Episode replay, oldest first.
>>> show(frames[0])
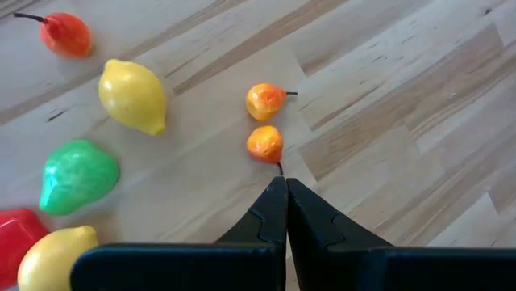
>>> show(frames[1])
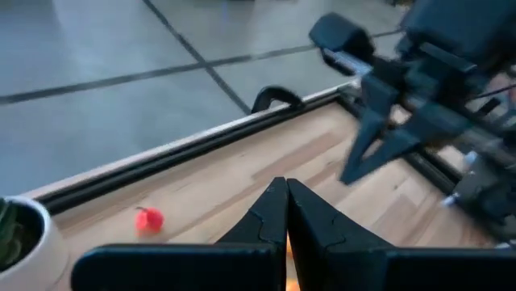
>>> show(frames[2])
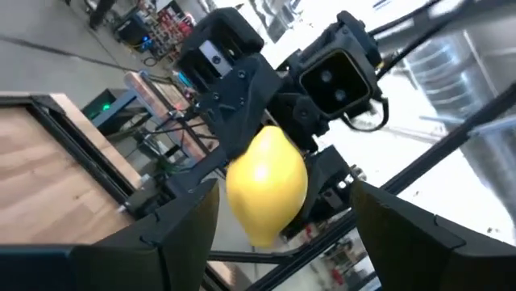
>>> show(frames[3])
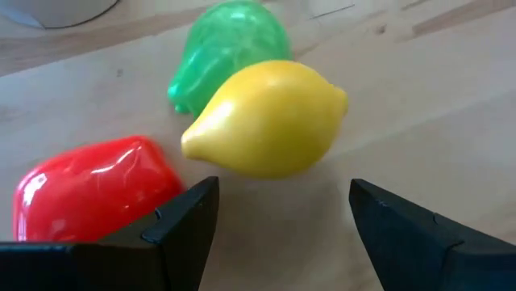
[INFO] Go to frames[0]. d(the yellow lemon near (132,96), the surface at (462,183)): 34.7 cm
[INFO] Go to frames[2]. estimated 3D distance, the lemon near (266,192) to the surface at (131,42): 583.5 cm
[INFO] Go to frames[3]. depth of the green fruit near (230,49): 11.0 cm
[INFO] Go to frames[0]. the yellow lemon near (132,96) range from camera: 17.9 cm
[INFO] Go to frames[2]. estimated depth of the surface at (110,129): 193.2 cm
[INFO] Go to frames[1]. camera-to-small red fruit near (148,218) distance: 30.1 cm
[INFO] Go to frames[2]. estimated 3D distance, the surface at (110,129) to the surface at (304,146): 206.9 cm
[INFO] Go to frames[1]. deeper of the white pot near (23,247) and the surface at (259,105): the surface at (259,105)
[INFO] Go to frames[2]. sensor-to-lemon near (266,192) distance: 12.8 cm
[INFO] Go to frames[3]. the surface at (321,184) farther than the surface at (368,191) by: 2.9 cm
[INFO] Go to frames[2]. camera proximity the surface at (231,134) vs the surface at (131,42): the surface at (231,134)
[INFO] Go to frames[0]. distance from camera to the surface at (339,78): 25.7 cm
